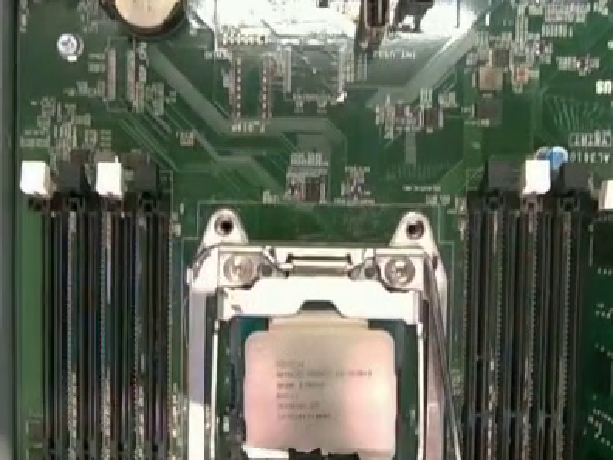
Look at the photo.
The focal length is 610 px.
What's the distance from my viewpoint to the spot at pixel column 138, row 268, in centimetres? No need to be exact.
18 cm
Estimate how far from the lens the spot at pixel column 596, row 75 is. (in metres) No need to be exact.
0.18 m
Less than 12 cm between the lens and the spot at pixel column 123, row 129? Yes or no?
no
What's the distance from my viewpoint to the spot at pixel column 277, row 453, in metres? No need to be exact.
0.18 m
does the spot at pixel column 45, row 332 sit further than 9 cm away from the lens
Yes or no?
yes
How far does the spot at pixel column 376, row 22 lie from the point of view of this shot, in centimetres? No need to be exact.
17 cm
